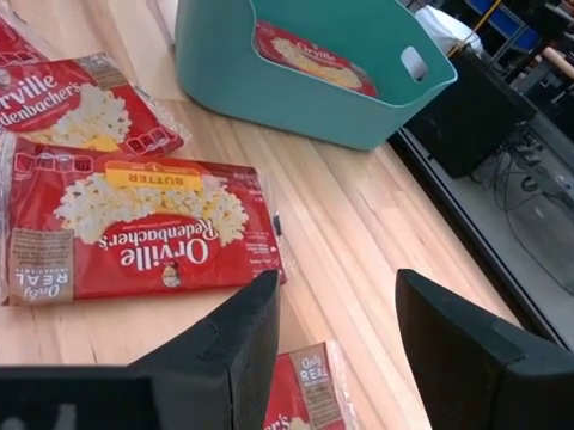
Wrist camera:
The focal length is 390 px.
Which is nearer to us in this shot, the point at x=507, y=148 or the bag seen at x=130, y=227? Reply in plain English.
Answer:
That would be the bag seen at x=130, y=227.
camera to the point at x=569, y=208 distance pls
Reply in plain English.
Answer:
Roughly 8.1 feet.
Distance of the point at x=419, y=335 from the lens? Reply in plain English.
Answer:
Its depth is about 0.3 feet.
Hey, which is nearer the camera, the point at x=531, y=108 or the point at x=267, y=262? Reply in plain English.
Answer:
The point at x=267, y=262 sits closer.
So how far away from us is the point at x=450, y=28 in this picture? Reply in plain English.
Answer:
The point at x=450, y=28 sits about 7.1 feet away.
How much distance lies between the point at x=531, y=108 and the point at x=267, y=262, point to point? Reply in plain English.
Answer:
About 7.8 feet, straight-line.
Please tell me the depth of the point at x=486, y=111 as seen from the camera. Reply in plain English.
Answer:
About 6.9 feet.
